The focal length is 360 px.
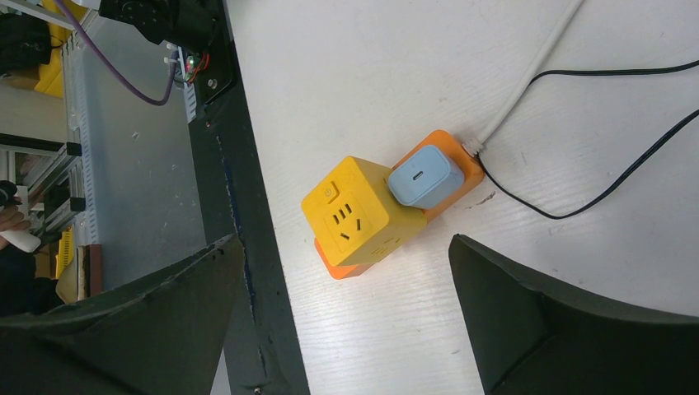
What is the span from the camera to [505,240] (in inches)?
10.71

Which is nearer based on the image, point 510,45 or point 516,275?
point 516,275

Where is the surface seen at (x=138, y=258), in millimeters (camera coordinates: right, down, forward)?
(-346, 95, 576)

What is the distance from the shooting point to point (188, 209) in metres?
0.506

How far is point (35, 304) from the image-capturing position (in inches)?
33.03

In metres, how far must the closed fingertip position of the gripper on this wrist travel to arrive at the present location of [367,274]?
0.196

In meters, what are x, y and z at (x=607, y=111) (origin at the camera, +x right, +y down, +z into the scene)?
(0.176, -0.061, 0.241)

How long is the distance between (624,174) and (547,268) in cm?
7.9

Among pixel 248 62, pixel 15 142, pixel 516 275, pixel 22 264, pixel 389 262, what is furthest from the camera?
pixel 15 142

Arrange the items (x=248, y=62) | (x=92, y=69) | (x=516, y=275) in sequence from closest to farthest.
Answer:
(x=516, y=275), (x=248, y=62), (x=92, y=69)

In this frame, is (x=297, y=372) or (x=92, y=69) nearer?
(x=297, y=372)

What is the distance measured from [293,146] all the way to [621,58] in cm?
29.7

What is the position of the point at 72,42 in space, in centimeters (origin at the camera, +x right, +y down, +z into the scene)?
(-64.2, -36.7, 81.7)

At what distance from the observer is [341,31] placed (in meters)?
0.372

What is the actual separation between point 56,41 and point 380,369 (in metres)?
2.523

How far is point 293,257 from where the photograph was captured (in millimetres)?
389

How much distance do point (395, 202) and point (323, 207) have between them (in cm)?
5.2

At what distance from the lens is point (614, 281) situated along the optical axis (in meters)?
0.233

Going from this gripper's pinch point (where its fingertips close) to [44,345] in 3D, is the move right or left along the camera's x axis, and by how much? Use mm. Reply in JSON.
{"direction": "left", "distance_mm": 45}

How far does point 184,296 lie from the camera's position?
97mm

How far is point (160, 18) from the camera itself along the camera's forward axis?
414 millimetres

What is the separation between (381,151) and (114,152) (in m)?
0.564

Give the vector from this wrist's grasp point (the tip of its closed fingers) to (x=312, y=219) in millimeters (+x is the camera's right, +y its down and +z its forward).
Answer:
(-26, -4, 112)

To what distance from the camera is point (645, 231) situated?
0.226 m

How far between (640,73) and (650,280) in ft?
0.439

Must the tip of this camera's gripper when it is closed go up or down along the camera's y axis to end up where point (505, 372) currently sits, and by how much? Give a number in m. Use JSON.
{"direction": "down", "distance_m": 0.030}

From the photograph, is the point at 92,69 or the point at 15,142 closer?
the point at 92,69
